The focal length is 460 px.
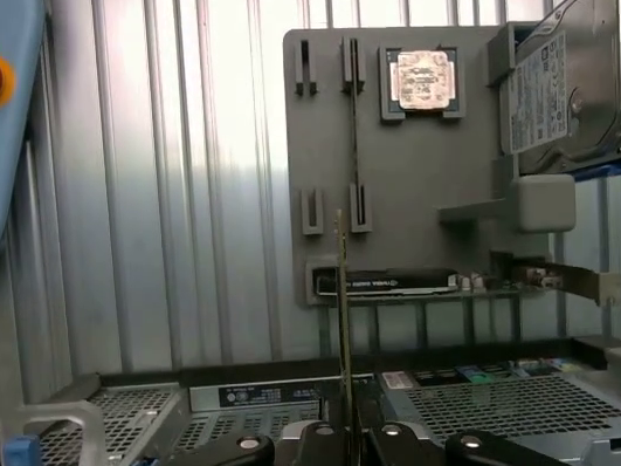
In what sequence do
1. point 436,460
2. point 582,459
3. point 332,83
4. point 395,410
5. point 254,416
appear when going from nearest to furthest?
point 436,460 < point 582,459 < point 395,410 < point 254,416 < point 332,83

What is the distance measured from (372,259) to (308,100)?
13.3cm

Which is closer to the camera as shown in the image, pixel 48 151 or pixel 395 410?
pixel 395 410

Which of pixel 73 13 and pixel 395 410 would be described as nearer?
pixel 395 410

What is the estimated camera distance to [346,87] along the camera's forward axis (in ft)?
1.16

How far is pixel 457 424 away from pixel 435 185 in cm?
18.4

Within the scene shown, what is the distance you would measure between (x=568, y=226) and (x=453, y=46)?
18.9cm

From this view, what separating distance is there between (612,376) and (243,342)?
27.2 centimetres

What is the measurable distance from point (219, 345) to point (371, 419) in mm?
269

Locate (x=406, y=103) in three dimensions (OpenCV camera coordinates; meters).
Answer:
(0.073, -0.097, 0.349)

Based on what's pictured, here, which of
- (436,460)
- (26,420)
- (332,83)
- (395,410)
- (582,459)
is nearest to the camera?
(436,460)

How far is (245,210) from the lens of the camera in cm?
36.9

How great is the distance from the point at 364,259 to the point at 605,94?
0.19 m

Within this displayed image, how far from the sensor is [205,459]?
93 mm

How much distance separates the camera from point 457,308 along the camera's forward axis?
37.1 centimetres

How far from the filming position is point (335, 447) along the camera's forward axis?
97 mm

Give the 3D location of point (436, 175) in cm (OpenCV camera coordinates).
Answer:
(10.0, -4.5, 36.1)

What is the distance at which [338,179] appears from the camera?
0.36 metres

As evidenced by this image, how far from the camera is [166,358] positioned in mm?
366

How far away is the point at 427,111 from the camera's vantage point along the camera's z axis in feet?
1.16

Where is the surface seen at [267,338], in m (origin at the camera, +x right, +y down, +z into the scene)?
(-0.034, 0.085, 0.367)

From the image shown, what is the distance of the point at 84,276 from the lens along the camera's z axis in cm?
36.6
